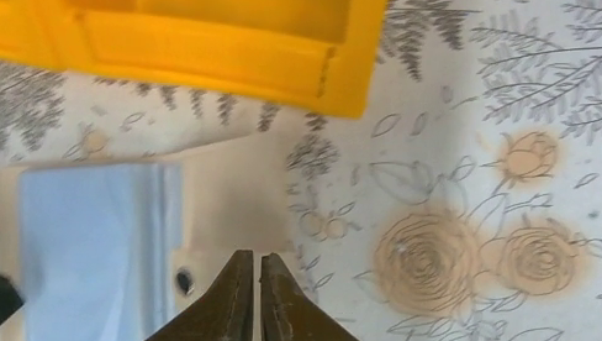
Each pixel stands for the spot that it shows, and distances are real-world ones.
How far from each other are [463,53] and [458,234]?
0.070 metres

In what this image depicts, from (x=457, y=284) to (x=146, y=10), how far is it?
174 mm

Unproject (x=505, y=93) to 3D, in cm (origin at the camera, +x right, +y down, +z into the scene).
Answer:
(7.8, -2.9, 21.4)

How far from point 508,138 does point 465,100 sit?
2.2 cm

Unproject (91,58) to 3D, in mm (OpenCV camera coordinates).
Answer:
(-80, -43, 200)

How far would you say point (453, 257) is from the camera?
213 millimetres

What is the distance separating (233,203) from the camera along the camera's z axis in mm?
225

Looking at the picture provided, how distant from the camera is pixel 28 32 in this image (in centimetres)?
19.8

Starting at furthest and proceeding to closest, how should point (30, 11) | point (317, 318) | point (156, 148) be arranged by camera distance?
point (156, 148)
point (30, 11)
point (317, 318)

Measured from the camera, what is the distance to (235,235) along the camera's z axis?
22.4 centimetres

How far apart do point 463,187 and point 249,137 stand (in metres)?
0.088

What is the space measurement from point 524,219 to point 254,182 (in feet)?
0.351

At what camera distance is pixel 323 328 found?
9.1cm

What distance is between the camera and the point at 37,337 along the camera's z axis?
235mm

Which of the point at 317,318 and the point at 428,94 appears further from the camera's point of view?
the point at 428,94

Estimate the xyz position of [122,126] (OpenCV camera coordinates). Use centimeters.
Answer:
(-8.0, -2.0, 23.5)

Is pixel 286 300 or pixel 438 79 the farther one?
pixel 438 79

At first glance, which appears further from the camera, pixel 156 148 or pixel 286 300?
pixel 156 148

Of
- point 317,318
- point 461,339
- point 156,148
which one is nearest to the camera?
point 317,318

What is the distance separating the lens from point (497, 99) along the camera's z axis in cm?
21.4

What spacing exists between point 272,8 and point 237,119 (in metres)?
0.048

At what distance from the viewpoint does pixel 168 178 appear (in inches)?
9.06

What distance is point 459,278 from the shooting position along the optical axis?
212 mm
